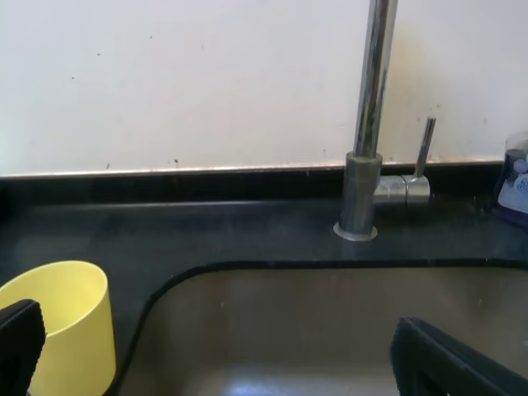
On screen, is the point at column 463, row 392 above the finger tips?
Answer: No
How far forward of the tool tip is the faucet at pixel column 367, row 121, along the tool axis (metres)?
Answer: ~0.294 metres
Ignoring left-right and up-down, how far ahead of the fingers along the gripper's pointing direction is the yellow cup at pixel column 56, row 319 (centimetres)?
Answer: ~12.6 centimetres
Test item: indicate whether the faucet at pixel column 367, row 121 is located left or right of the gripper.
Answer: Right
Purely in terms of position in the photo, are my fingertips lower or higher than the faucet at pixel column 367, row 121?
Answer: Lower
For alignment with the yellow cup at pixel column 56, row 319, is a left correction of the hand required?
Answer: Yes
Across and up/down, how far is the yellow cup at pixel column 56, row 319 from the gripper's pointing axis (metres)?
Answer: Left by 0.125 metres, down by 0.132 metres
